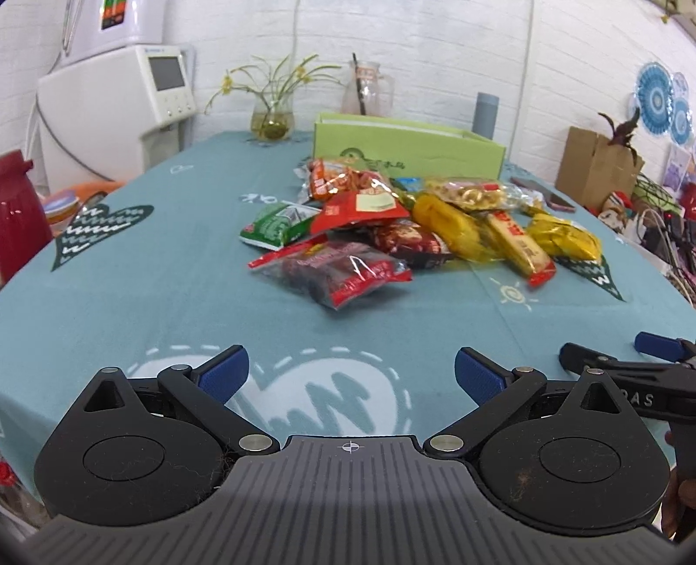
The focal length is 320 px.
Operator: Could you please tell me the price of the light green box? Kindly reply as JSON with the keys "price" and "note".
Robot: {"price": null, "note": "The price of the light green box can't be told from the photo."}
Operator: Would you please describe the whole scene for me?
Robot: A pile of colorful packaged goods sits on a table with a blue-green patterned cover, in front of a light green box. Behind them are a glass vase with yellow flowers and a white brick wall, with a white machine on the left. Dark gripper fingers with blue pads reach in from the bottom of the view.
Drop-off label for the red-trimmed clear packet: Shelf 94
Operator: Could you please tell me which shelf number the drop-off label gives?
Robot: Shelf 94
Operator: Which would the camera see as farther away: the point at (161, 237) or the point at (322, 368)?
Robot: point at (161, 237)
Operator: the dark red-trimmed packet located at (335, 272) vs the green box located at (407, 146), which is further away
Robot: green box
Operator: Where along the depth axis is the point at (289, 457), counting from the camera (metres)?
Robot: 0.056
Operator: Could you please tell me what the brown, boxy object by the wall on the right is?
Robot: It looks like a cardboard box.
Operator: Measure how far the green box located at (407, 146) and the dark red-trimmed packet located at (335, 272) are from each other. Report lengths in metres.
Robot: 0.286
